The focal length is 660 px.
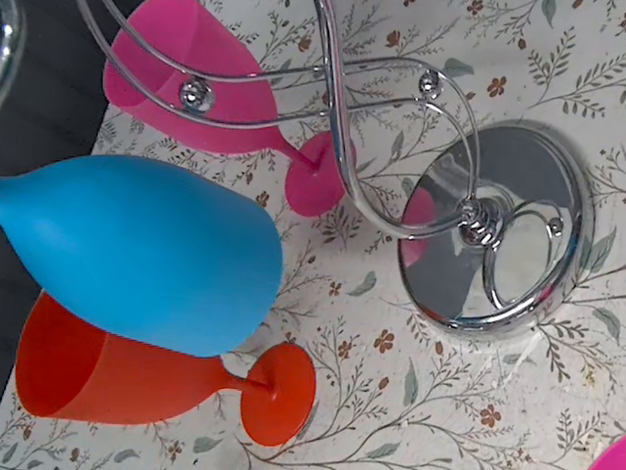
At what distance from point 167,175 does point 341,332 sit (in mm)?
226

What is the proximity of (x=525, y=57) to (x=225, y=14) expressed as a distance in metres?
0.381

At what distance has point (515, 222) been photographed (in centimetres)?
42.4

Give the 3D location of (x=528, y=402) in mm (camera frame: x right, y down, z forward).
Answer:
(134, 98, 390)

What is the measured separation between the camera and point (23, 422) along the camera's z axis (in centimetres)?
74.1

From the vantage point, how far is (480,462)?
398mm

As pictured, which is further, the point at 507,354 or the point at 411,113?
the point at 411,113

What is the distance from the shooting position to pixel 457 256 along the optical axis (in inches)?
17.49

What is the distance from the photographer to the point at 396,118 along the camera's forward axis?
555mm

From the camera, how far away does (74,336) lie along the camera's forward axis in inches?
18.28

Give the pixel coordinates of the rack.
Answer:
(515, 183)

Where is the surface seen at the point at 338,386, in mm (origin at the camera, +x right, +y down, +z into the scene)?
(21, 105, 498)

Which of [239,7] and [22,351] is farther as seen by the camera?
[239,7]

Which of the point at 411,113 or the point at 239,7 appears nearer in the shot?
the point at 411,113

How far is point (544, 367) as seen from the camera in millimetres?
391

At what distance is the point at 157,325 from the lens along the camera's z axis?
33.0 cm

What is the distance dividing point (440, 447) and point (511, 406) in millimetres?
56

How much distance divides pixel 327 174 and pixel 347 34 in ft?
0.440
